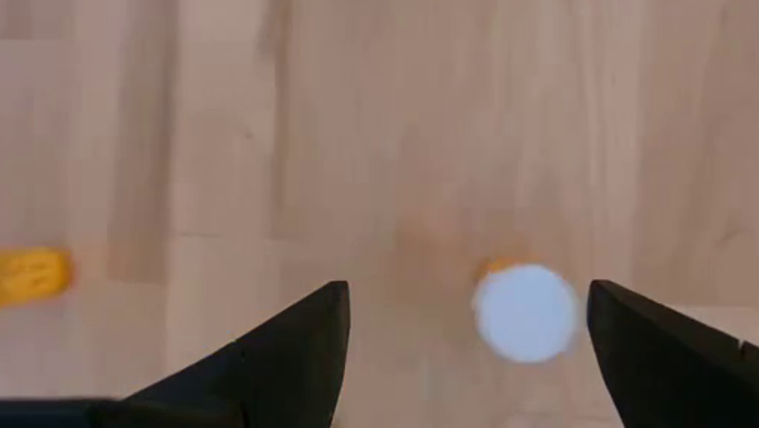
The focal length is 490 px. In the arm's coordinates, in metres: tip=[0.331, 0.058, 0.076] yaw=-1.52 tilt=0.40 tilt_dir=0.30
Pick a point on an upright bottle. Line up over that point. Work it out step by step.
Upright bottle: pixel (524, 311)
Where the gripper would land: (469, 269)
Offset right in the picture ≈ 0.015 m
Offset up in the picture ≈ -0.006 m
Picture right, in the arm's axes = (cos(yaw), sin(yaw)) = (cos(-1.52), sin(-1.52)) = (0.051, -0.999)
Picture up, in the arm's axes = (-sin(yaw), cos(yaw)) = (0.999, 0.051)
Move = offset right × picture right + offset up × picture up = 0.015 × (0.051, -0.999) + (-0.006) × (0.999, 0.051) = (-0.005, -0.015) m
Goal = tip + move = (0.331, 0.058) + (-0.005, -0.015) = (0.326, 0.043) m
Distance to move = √((-0.005)² + (-0.015)²) = 0.016 m
Lined up already (within 0.02 m)? 0.016 < 0.02, so yes
